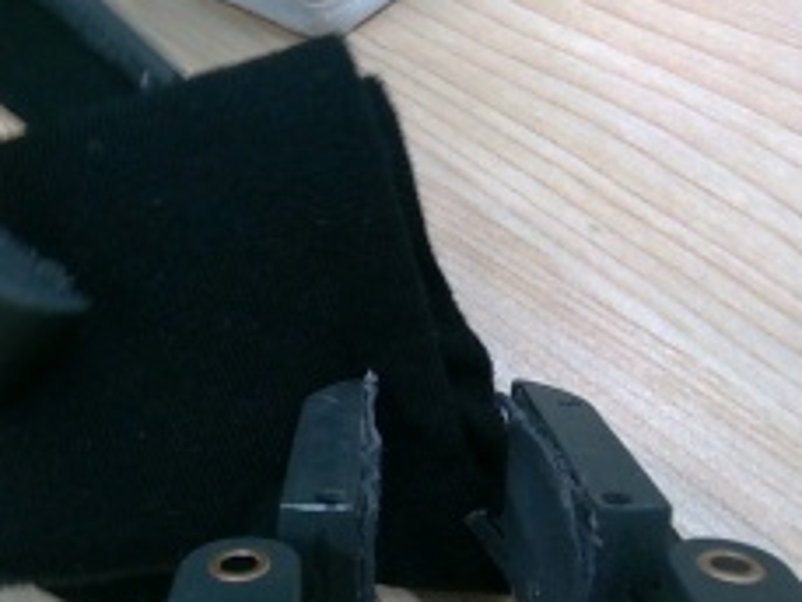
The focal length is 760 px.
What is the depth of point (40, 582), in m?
0.119
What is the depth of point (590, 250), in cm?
14.7
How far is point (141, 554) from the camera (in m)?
0.102
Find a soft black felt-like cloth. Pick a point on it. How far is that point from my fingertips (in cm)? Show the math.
Where the fingertips would meet: at (437, 439), depth ≈ 11.2 cm
Soft black felt-like cloth: at (215, 194), depth ≈ 10.5 cm
Ahead = object depth - fingertip depth = 10.5 - 11.2 = -0.7 cm
Right of the fingertips ≈ -3.1 cm
Down from the fingertips ≈ -3.4 cm
Straight-line distance = √(ahead² + right² + down²) = √((-0.7)² + (-3.1)² + (-3.4)²) = 4.7 cm
